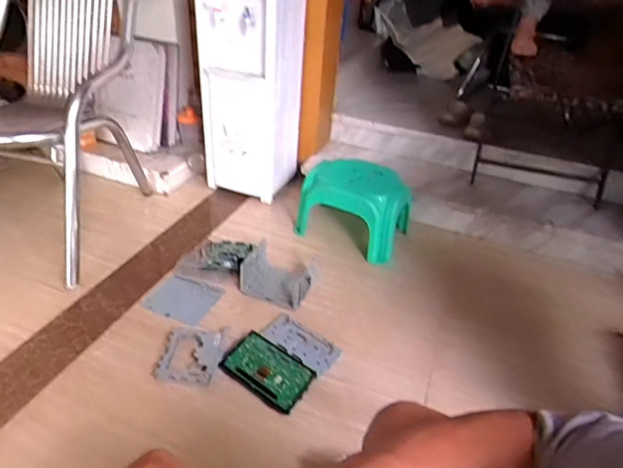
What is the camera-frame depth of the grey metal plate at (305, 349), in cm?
108.2
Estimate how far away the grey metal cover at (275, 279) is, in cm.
122.8
